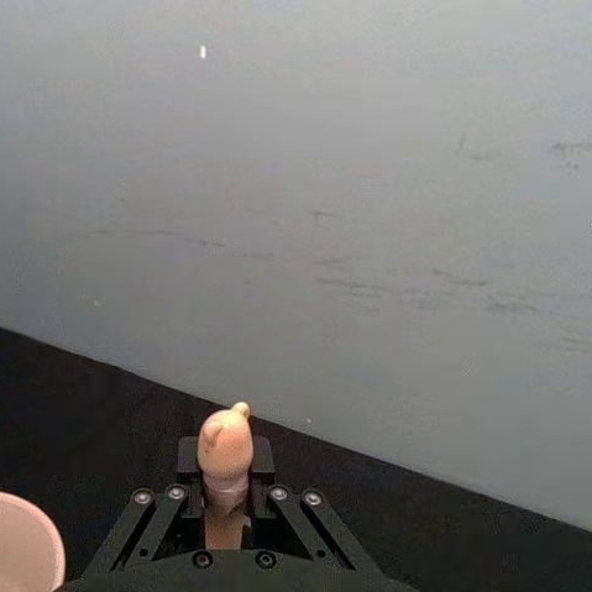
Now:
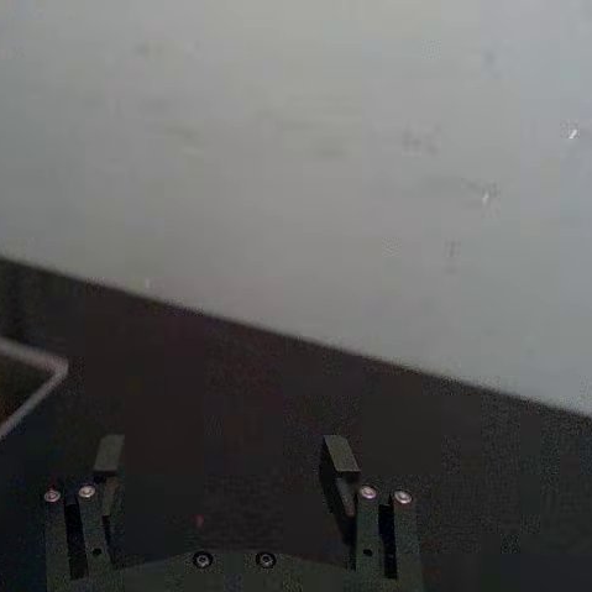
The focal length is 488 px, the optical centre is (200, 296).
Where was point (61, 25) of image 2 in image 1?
[240, 195]
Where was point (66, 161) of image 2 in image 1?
[236, 304]
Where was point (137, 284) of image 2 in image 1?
[298, 419]
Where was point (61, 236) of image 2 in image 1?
[226, 370]
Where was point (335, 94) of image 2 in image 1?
[507, 252]
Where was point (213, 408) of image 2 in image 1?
[396, 566]
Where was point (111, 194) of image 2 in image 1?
[277, 335]
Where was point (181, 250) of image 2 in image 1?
[344, 389]
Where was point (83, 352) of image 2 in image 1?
hidden
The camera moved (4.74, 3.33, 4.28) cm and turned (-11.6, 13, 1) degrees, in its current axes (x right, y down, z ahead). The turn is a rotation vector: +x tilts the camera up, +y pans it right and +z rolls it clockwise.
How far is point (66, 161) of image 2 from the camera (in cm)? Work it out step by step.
Same point in image 1: (236, 304)
Lens distortion: small
Without the rotation = (236, 304) rotated by (11.6, -13, -1) degrees = (123, 204)
Disparity in x = 123 − 66 = 57 px
Pixels from centre = 123 − 200 = -77 px
Depth = (focal length × move right − pixels from centre × move ahead) ÷ disparity = (488 × 4.74 − (-77) × 4.28) ÷ 57 = (2313.12 − (-329.56)) ÷ 57 = 2642.68 ÷ 57 = 46.4 cm
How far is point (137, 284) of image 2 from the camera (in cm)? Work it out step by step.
Same point in image 1: (298, 419)
Lens distortion: small
Without the rotation = (298, 419) rotated by (11.6, -13, -1) degrees = (186, 315)
Disparity in x = 186 − 137 = 49 px
Pixels from centre = 186 − 200 = -14 px
Depth = (focal length × move right − pixels from centre × move ahead) ÷ disparity = (488 × 4.74 − (-14) × 4.28) ÷ 49 = (2313.12 − (-59.92)) ÷ 49 = 2373.04 ÷ 49 = 48.4 cm
